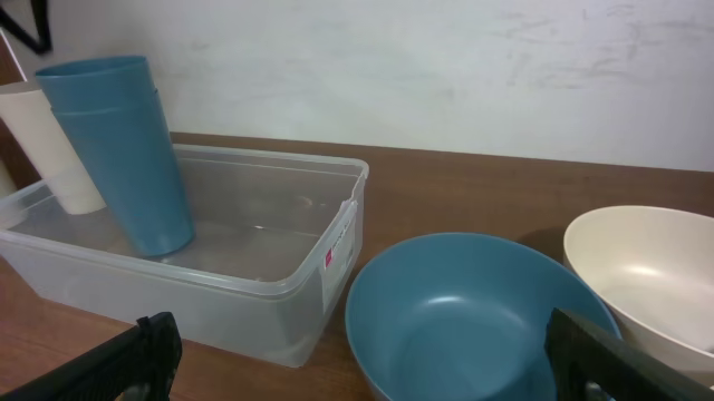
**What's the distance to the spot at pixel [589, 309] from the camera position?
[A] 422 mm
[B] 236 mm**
B

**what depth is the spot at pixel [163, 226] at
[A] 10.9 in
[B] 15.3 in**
B

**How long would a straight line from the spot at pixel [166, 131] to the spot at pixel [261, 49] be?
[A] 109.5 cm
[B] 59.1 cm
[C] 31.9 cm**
C

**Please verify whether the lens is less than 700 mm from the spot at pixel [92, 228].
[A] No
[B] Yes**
B

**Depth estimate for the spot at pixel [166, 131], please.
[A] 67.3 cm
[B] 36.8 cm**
B

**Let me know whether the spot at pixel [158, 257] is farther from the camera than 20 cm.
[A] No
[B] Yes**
B

